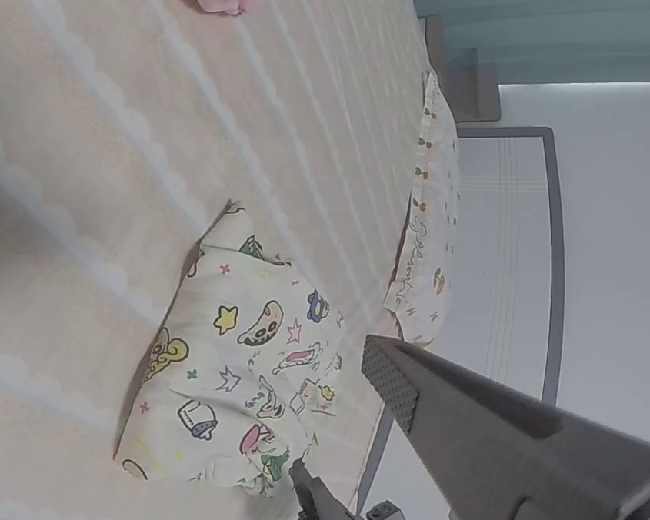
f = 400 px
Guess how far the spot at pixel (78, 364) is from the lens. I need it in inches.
~8.0 in.
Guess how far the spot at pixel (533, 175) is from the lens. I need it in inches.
~57.3 in.
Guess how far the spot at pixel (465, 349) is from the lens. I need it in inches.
~48.5 in.
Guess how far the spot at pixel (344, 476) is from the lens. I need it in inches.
~35.6 in.
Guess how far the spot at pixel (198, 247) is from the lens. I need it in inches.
~11.5 in.
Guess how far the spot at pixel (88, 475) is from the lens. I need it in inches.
~8.8 in.
